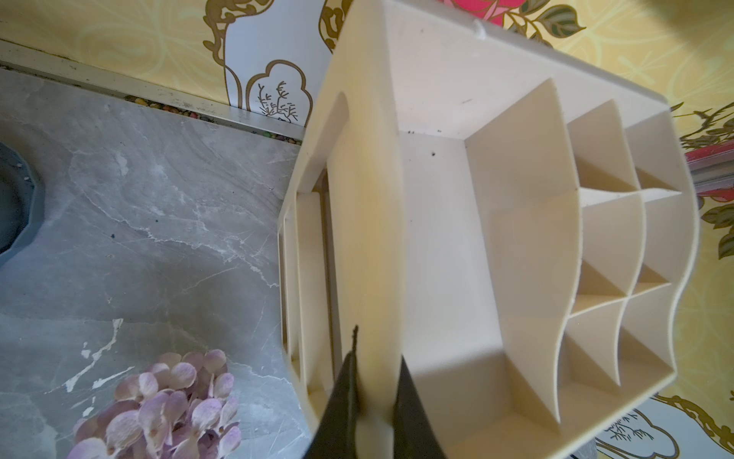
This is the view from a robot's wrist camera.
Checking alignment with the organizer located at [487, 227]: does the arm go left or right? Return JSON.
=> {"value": "right"}
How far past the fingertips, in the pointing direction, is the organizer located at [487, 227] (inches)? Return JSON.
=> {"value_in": 4}
